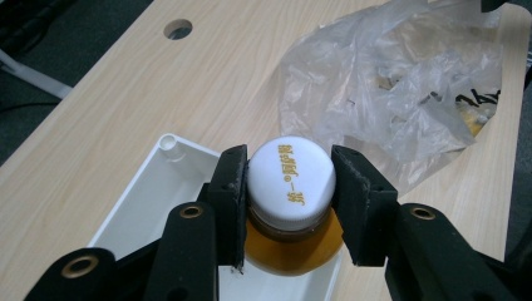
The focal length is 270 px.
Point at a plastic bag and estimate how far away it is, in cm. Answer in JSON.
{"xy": [390, 57], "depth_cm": 36.9}
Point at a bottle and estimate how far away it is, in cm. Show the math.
Pixel: (294, 241)
Edge pixels: (292, 275), (297, 137)
Size in the image = √((297 − 292)² + (275 − 137)²) = 138 px
Real size ≈ 5.0 cm
Depth = focal length × real size ÷ size in the image = 270 × 5.0 ÷ 138 = 9.8 cm
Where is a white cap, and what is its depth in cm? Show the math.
Pixel: (290, 172)
Edge pixels: (247, 183), (334, 183)
Size in the image = 334 − 247 = 87 px
Real size ≈ 2.9 cm
Depth = focal length × real size ÷ size in the image = 270 × 2.9 ÷ 87 = 9.0 cm
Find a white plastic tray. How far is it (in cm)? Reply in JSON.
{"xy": [176, 169], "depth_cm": 31.1}
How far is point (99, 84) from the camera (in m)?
0.423
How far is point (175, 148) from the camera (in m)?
0.280
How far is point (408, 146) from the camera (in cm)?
24.5
